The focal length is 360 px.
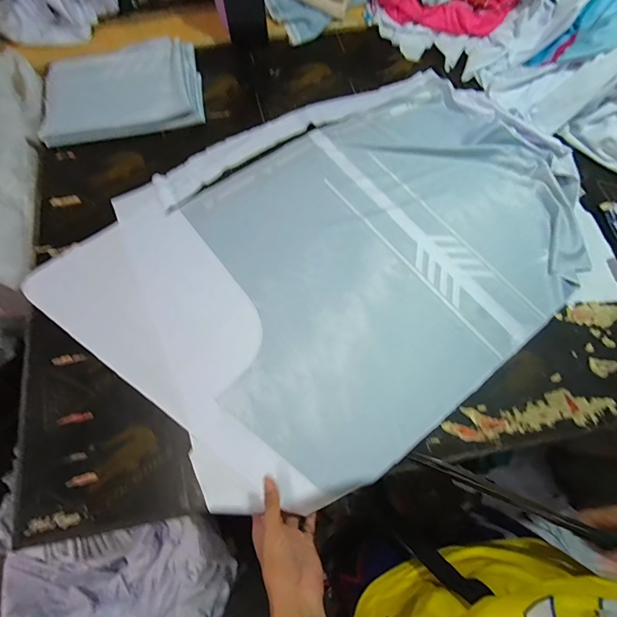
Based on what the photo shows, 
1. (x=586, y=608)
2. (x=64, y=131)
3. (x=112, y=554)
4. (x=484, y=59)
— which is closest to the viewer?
(x=586, y=608)

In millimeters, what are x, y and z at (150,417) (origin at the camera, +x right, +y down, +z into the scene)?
(-233, 161, 534)

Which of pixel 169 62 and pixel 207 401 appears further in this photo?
pixel 169 62

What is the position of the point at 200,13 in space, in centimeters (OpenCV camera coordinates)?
(-23.7, -64.8, 79.6)

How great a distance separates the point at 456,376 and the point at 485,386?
0.044 m

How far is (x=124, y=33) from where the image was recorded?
0.785 meters

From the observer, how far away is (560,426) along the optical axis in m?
0.537

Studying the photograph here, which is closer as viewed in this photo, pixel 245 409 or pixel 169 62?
pixel 245 409

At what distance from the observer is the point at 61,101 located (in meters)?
0.696

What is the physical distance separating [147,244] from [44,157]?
0.284m

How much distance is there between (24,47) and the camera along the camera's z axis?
730mm

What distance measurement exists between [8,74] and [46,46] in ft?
0.310

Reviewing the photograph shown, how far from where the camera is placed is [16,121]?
72.6 centimetres

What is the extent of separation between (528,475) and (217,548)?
92.7 cm

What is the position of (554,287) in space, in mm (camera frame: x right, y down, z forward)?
(407, -35, 601)

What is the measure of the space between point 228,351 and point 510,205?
56.3 centimetres

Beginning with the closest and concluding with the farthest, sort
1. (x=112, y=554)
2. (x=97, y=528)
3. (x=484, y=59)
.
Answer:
(x=97, y=528) → (x=484, y=59) → (x=112, y=554)

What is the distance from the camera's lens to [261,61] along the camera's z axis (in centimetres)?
76.7

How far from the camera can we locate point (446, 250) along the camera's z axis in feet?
2.056

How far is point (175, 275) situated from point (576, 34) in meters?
0.837

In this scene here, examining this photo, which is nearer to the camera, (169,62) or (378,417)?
(378,417)

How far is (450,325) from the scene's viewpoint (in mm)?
581

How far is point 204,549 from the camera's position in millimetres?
800
